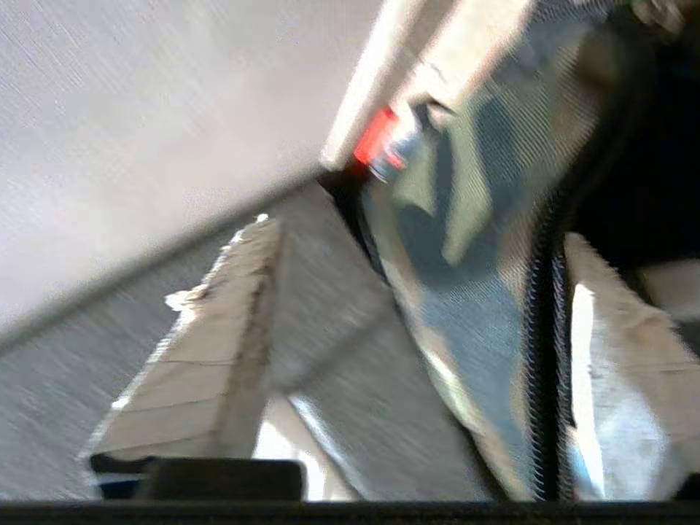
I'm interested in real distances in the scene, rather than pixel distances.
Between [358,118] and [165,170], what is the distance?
10.28 inches

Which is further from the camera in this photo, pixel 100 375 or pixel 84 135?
pixel 100 375

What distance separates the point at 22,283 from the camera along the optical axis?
52.7 centimetres

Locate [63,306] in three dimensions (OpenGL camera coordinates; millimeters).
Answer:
(-386, -59, -651)

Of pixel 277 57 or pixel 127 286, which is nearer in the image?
pixel 277 57

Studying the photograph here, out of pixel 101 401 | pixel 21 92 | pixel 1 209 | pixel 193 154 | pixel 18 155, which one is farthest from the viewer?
pixel 101 401

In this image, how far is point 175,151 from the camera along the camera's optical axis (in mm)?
431

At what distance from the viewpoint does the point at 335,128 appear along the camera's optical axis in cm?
61.1

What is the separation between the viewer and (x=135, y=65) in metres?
0.292

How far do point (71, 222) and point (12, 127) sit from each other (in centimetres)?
17.9

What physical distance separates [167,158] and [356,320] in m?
0.382

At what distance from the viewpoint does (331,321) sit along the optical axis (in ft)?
2.334

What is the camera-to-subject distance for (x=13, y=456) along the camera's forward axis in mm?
605

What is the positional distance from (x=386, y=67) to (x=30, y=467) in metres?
0.646

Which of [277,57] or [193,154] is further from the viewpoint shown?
[193,154]

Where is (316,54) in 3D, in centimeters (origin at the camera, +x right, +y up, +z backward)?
(-2.7, 17.6, -39.9)

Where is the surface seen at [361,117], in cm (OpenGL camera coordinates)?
(1.5, 18.6, -60.5)

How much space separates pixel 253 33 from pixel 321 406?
21.45 inches

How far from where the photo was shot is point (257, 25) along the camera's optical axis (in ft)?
1.043

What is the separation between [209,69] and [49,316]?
48.0 centimetres

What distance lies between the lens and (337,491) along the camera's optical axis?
27.49 inches

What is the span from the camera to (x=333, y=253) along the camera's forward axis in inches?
28.70

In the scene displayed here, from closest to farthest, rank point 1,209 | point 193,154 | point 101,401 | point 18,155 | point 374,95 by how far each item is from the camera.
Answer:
point 18,155 → point 1,209 → point 193,154 → point 374,95 → point 101,401
